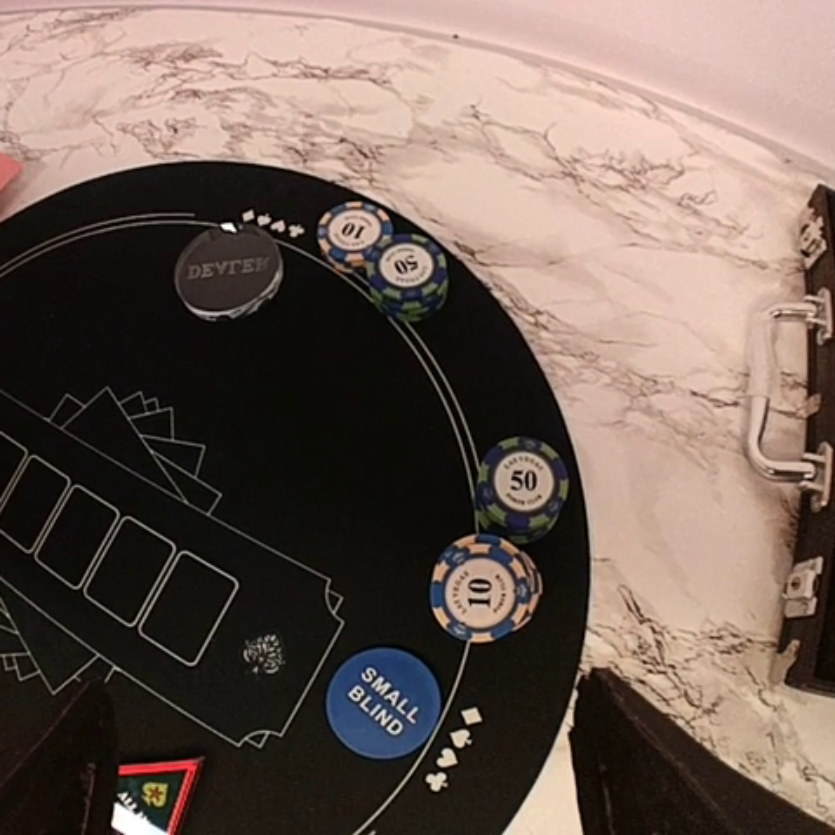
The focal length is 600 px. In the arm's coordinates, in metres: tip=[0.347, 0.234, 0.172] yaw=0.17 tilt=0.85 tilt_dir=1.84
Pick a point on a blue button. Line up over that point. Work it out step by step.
Blue button: pixel (383, 694)
Going straight down, the gripper lands at: (384, 677)
Error right in the image: about 0.000 m
Error up in the image: about -0.008 m
Image right, in the arm's axes = (cos(yaw), sin(yaw)) = (cos(0.17), sin(0.17)) = (0.986, 0.169)
Image up, in the arm's axes = (-sin(yaw), cos(yaw)) = (-0.169, 0.986)
Move = error right * image right + error up * image up = 0.000 * (0.986, 0.169) + (-0.008) * (-0.169, 0.986) = (0.001, -0.008) m
New position = tip + move = (0.347, 0.234) + (0.001, -0.008) = (0.348, 0.226) m
Distance to move = sqrt(0.001^2 + (-0.008)^2) = 0.008 m
Already lined up (within 0.02 m)? 0.008 < 0.02, so yes
